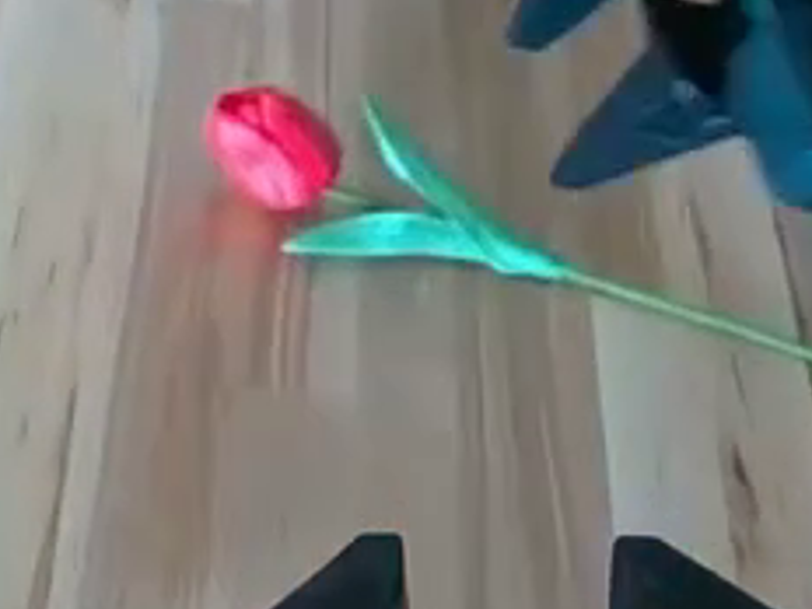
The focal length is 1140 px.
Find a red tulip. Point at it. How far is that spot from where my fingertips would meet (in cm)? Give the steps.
Where the fingertips would meet: at (522, 596), depth ≈ 11.0 cm
Red tulip: at (274, 145), depth ≈ 37.3 cm
Forward = object depth - fingertip depth = 37.3 - 11.0 = 26.3 cm
Right of the fingertips ≈ -5.7 cm
Down from the fingertips ≈ -10.2 cm
Straight-line distance = sqrt(forward^2 + right^2 + down^2) = sqrt(26.3^2 + (-5.7)^2 + (-10.2)^2) = 28.8 cm
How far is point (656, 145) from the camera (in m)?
0.277
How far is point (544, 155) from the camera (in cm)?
45.0
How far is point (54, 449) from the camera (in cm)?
33.7
